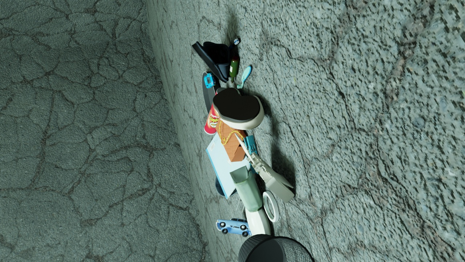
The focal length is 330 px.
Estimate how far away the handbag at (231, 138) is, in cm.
115.8
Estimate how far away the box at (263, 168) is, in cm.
84.2
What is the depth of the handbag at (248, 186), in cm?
106.5
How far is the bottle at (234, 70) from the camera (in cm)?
103.2
